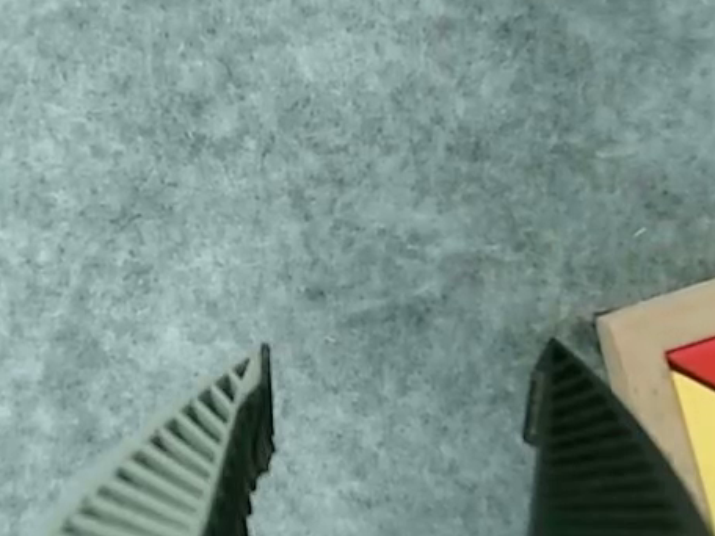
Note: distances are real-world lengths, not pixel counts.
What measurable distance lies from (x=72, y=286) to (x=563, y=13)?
0.119 metres

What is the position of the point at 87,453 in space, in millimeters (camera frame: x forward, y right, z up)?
(151, -58, -40)

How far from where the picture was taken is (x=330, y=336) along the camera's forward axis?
0.500ft

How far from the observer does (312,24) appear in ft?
0.488

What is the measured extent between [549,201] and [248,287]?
0.068m

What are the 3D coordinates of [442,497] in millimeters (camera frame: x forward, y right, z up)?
(157, 19, -51)

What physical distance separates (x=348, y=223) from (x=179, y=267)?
37 millimetres

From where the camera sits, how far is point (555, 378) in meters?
0.118

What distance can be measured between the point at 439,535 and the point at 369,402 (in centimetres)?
3.4

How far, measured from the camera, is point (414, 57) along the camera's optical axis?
0.151 metres

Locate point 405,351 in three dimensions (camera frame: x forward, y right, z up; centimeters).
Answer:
(15.4, 1.0, -1.8)

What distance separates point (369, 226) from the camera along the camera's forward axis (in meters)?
0.152

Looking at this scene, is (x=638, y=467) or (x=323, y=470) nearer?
(x=638, y=467)

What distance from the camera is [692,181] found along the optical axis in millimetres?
157

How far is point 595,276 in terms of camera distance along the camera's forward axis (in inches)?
6.15

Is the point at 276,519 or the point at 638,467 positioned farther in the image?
the point at 276,519

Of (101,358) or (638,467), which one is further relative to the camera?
(101,358)

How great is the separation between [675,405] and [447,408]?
47 millimetres

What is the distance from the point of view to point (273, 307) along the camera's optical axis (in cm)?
15.1

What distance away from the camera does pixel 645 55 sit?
0.155 m

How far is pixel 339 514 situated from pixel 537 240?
7.4 cm
